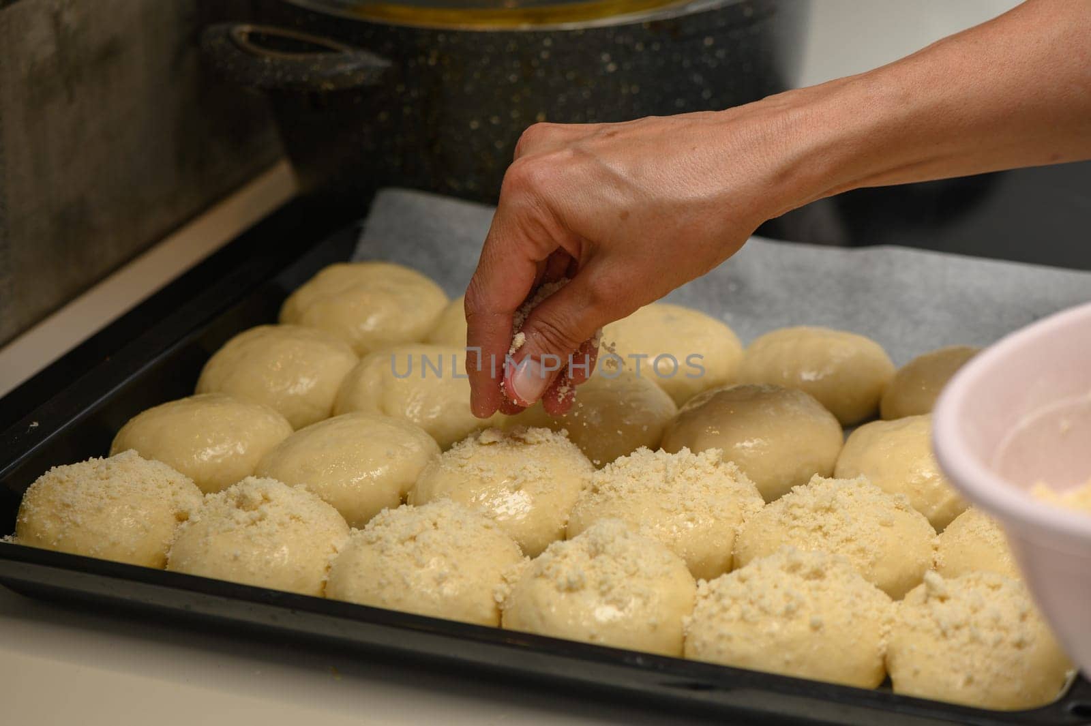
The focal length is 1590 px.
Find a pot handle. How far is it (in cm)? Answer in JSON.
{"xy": [288, 58], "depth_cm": 82.3}
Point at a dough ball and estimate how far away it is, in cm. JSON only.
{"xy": [794, 619], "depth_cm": 58.7}
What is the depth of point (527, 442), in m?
0.702
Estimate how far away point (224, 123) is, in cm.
98.3
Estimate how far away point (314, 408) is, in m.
0.783
